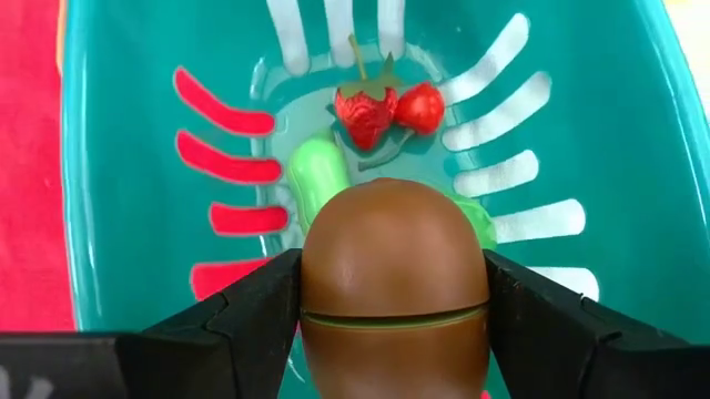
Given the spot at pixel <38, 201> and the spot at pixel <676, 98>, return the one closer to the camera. the spot at pixel <676, 98>
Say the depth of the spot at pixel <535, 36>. around 14.5 cm
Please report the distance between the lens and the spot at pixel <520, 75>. around 16.0 cm
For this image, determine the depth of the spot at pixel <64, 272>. around 17.2 cm
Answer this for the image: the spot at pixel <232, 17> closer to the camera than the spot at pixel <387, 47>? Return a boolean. true
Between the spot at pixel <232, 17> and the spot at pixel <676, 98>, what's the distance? around 16.3 cm
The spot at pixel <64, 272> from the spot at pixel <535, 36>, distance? around 23.8 cm
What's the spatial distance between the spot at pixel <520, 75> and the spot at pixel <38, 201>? around 23.8 cm
